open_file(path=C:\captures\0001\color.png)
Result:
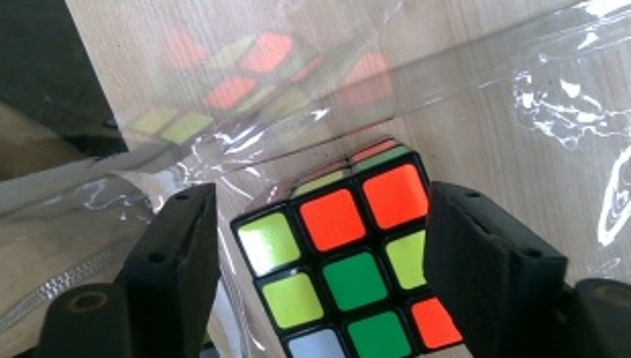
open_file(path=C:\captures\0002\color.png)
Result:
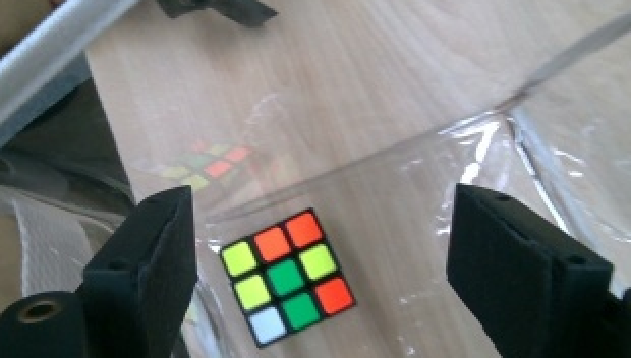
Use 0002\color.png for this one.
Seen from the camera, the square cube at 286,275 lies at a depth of 0.23 m.
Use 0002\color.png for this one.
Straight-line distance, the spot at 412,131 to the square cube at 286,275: 0.13 m.
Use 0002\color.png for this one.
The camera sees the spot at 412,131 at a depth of 0.30 m.
